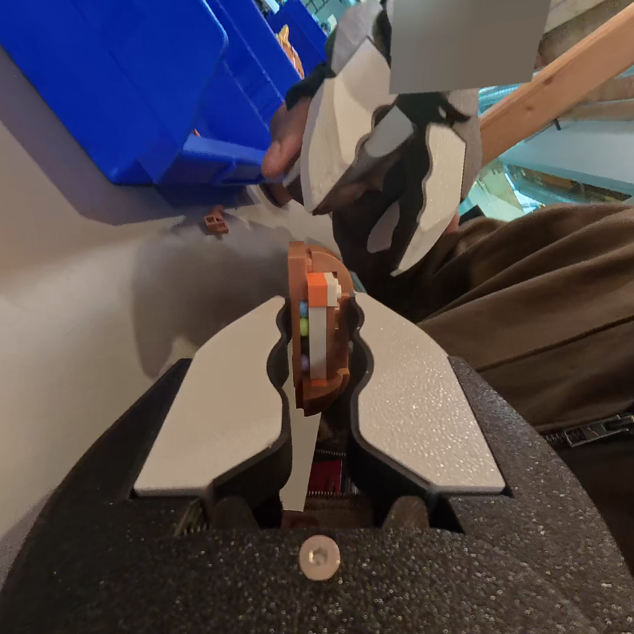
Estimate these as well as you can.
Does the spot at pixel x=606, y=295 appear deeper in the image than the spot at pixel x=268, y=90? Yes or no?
No.
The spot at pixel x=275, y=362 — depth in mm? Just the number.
97
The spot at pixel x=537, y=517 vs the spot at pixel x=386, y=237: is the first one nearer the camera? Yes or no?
Yes.
